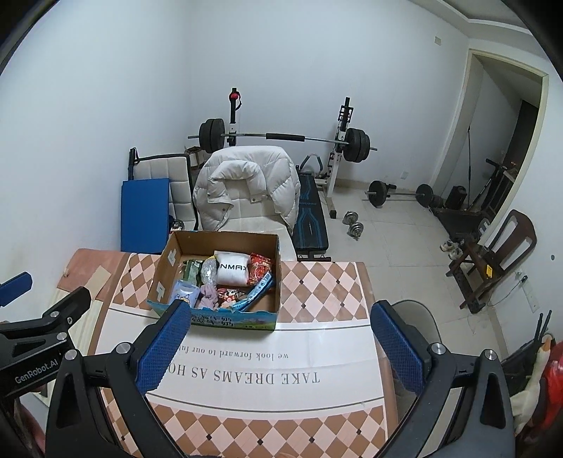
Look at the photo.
- What's the range from the camera to the spot at (231, 273)? Tell me briefly.
- Its depth is about 59.0 cm.
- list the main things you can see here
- table, open box of packaged items, chairs, white puffy jacket, barbells, weight bench, dumbbells, gripper arms
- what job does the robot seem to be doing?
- probably picking packaged items from a box, or packing them into it
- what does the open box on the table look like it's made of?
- printed cardboard
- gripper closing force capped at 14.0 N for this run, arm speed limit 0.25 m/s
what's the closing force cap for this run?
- 14.0 N
